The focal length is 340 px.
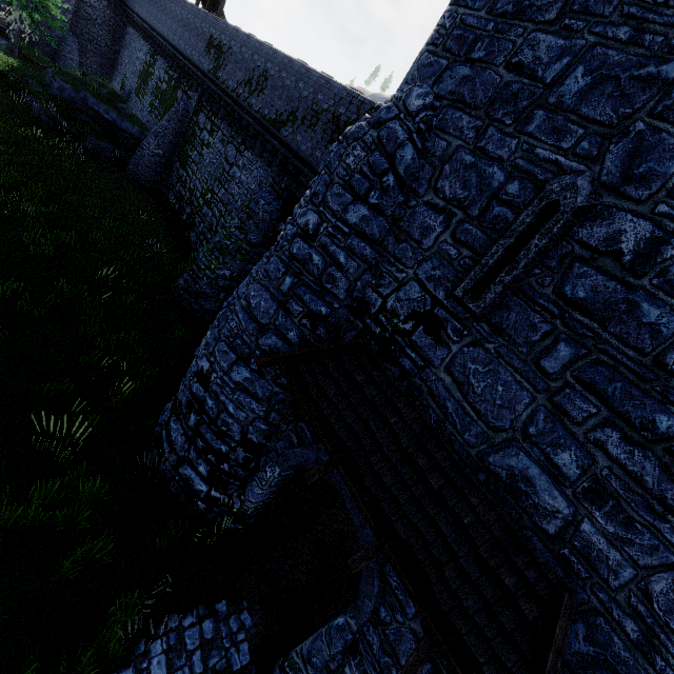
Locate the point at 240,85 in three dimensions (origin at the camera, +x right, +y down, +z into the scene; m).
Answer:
(-4.50, -11.73, 15.74)

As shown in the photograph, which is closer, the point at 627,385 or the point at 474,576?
the point at 627,385

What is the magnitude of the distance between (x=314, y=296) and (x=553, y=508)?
4.95m

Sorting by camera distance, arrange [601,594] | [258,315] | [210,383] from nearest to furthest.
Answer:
1. [601,594]
2. [258,315]
3. [210,383]

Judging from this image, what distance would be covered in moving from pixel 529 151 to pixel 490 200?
759 millimetres

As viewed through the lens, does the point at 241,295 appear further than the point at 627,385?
Yes

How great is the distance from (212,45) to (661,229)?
2304 centimetres

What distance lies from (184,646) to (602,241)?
32.1 ft

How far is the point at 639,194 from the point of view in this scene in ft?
12.7

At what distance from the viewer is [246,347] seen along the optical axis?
741 cm

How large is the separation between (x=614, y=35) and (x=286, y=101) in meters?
11.8

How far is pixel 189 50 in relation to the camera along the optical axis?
67.0ft

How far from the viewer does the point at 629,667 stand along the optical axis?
3.58 metres

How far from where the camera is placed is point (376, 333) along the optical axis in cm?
614

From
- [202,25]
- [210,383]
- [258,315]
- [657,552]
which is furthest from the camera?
[202,25]

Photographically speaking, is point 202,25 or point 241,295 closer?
point 241,295

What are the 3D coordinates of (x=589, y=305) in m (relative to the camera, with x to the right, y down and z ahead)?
(3.06, -0.38, 4.08)

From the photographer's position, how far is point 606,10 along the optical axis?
423 cm

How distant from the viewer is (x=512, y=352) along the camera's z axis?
15.1 feet

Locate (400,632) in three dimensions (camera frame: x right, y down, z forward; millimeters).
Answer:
(1005, 4660, 5316)

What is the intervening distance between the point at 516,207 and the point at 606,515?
3.97m

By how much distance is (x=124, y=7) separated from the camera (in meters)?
32.8

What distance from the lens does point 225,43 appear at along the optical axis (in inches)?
675
